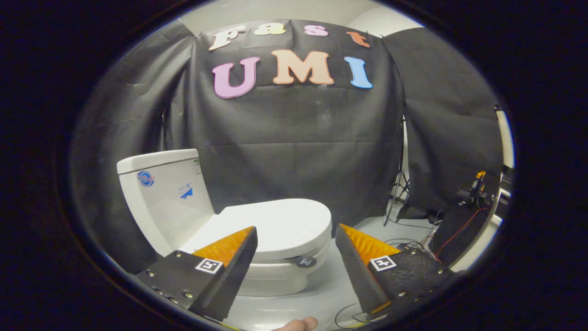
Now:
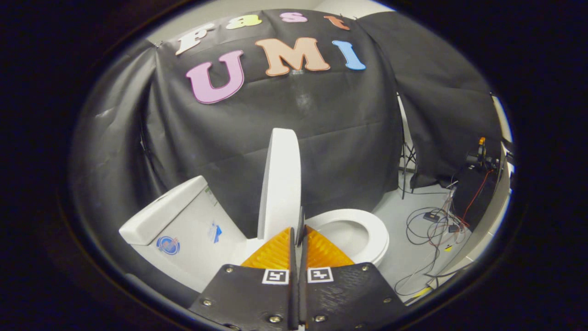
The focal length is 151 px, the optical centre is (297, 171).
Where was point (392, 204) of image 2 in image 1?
[371, 228]
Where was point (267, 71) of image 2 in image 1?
[274, 79]
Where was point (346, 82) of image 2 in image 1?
[347, 98]
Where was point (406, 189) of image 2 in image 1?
[391, 217]
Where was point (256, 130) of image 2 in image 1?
[254, 127]
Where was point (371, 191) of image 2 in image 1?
[349, 209]
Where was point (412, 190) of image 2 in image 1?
[397, 220]
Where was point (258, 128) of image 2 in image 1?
[256, 126]
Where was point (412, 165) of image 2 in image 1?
[405, 196]
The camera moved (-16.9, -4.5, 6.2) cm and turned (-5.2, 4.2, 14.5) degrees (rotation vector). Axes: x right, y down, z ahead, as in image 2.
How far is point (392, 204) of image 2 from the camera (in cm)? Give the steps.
In image 1: (371, 228)
Lens distortion: too large to triangulate
Estimated depth ≈ 95.8 cm
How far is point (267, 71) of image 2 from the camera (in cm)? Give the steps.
In image 1: (274, 79)
Lens distortion: too large to triangulate
Estimated depth ≈ 56.7 cm
